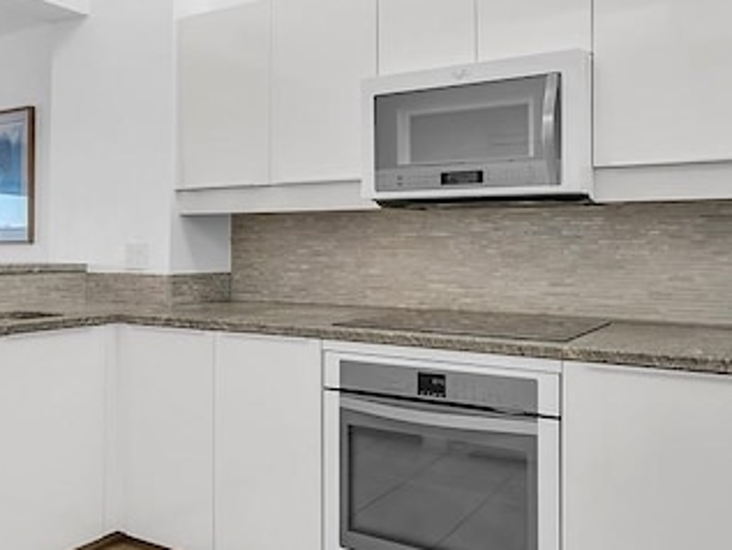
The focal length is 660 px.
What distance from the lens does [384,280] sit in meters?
2.67

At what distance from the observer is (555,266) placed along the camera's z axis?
2260 millimetres

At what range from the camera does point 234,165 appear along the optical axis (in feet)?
8.73

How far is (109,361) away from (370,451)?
1139 mm

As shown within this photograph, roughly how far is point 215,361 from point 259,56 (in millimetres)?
1166

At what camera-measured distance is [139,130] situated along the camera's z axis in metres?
2.96

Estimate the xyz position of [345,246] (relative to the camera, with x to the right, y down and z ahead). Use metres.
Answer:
(-0.08, -0.12, 2.77)

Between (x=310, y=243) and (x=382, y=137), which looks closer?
(x=382, y=137)

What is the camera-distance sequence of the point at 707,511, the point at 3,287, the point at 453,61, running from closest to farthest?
the point at 707,511, the point at 453,61, the point at 3,287

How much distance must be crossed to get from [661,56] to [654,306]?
0.79 metres

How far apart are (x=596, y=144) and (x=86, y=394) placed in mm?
1953

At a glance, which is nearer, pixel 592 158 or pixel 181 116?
pixel 592 158

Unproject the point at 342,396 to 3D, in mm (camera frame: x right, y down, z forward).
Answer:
(-61, 362, 2026)

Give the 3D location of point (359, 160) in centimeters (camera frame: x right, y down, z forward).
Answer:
(-2, -41, 232)

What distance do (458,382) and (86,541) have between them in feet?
5.14

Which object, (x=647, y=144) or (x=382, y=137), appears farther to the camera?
(x=382, y=137)

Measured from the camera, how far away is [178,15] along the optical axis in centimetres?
287

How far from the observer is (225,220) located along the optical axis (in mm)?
3103

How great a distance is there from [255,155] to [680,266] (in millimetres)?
1599

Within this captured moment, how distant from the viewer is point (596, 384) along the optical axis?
62.3 inches

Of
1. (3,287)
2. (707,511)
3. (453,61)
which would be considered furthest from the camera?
(3,287)

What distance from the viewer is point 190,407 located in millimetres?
2378

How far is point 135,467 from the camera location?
8.37ft
